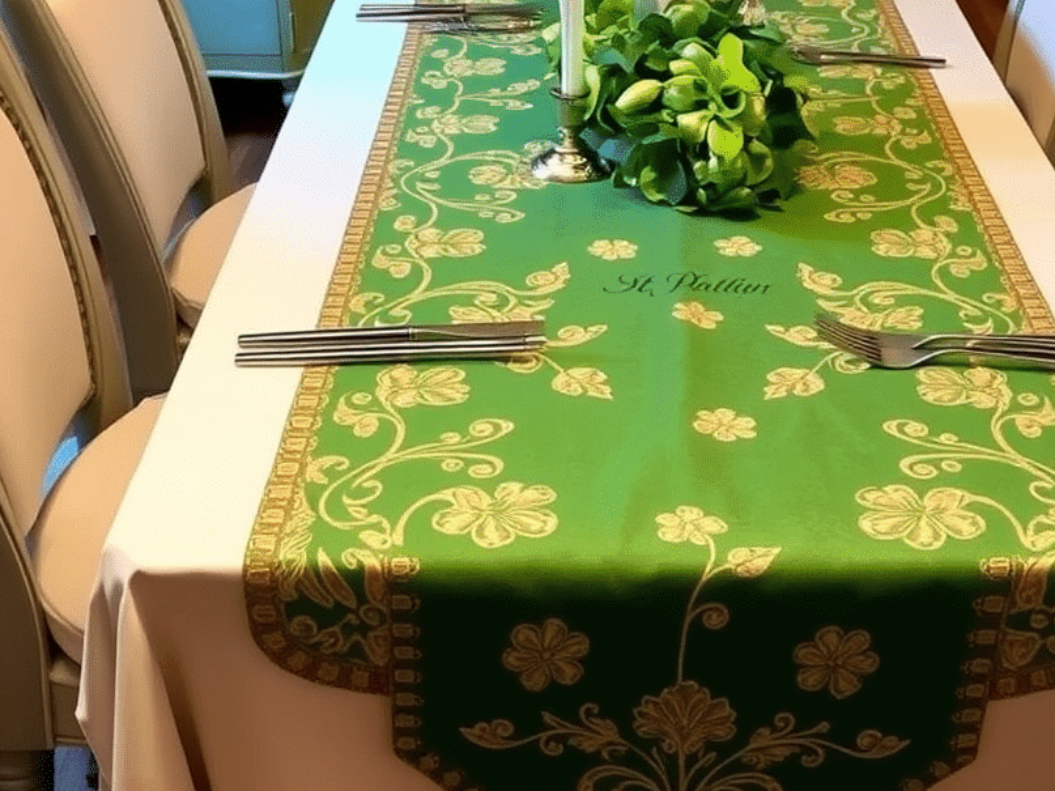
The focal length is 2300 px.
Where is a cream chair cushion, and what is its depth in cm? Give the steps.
Position in the image: (84, 522)
Opposite edges: (49, 633), (144, 399)
Size in pixels = √((144 − 49)² + (633 − 399)²) = 253 px
Physical size ≈ 22.0 cm
Distance = focal length × physical size ÷ size in pixels = 2300 × 22.0 ÷ 253 = 200.0 cm
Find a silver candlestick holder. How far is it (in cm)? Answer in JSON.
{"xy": [571, 63], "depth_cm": 209.4}
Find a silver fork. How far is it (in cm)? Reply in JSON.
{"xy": [966, 343], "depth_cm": 186.5}
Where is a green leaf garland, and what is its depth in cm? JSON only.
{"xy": [686, 89], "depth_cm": 206.3}
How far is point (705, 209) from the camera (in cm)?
208.5
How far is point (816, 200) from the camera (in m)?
2.123
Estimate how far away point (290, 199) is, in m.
2.108
